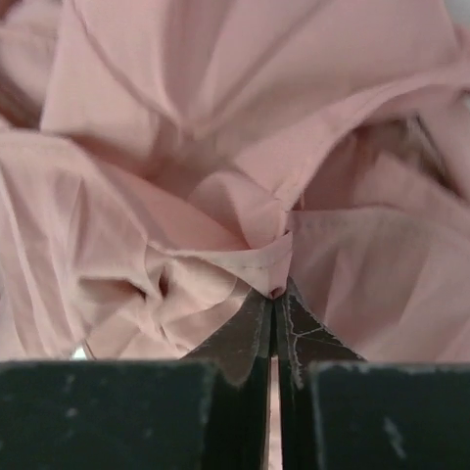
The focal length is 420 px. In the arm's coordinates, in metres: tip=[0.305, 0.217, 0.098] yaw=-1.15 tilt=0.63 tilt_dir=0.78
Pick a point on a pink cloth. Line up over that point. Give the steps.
Pink cloth: pixel (207, 157)
Going straight down, the gripper lands at: (291, 258)
Offset right in the image ≈ -0.028 m
Offset up in the image ≈ 0.043 m
Image right, in the arm's axes = (cos(yaw), sin(yaw)) = (cos(-1.15), sin(-1.15)) = (0.408, -0.913)
Image up, in the arm's axes = (-sin(yaw), cos(yaw)) = (0.913, 0.408)
Move = offset right × image right + offset up × image up = -0.028 × (0.408, -0.913) + 0.043 × (0.913, 0.408) = (0.028, 0.043) m
New position = tip + move = (0.305, 0.217) + (0.028, 0.043) = (0.333, 0.260) m
Length of the move = √(0.028² + 0.043²) = 0.051 m
Lined up to begin with (within 0.02 m)? 0.051 ≥ 0.02, so no
